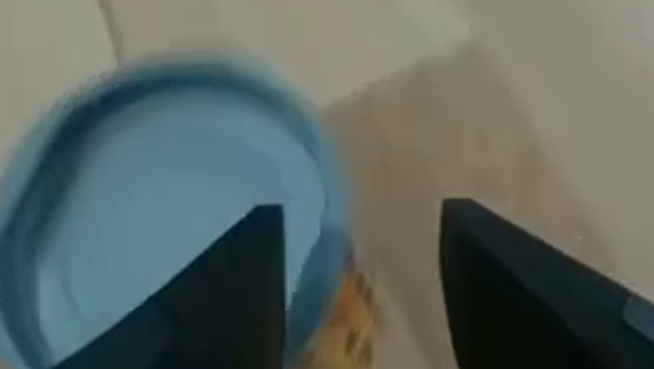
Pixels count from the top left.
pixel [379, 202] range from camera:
186 millimeters
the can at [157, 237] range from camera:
131 millimeters
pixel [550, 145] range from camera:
187 millimeters
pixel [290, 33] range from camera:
206 millimeters
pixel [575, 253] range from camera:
177 millimeters
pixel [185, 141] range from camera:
135 millimeters
